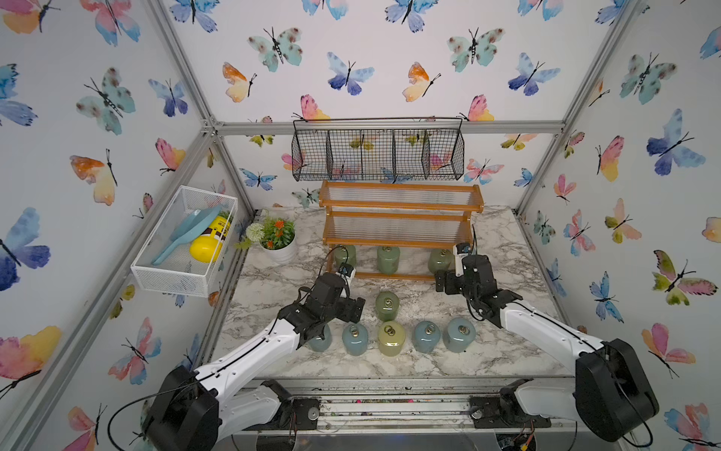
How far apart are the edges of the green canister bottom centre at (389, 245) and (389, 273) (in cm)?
10.9
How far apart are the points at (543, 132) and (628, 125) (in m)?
0.255
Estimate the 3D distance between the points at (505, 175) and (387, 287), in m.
0.652
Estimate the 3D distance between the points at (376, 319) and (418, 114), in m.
0.688
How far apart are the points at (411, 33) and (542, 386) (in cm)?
91.7
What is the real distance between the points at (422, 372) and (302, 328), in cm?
43.7
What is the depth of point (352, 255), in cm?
98.9
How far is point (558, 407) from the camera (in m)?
0.518
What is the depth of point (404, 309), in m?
0.950
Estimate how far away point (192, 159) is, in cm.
83.1
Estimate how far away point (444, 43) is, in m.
0.791
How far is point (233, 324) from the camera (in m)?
0.918
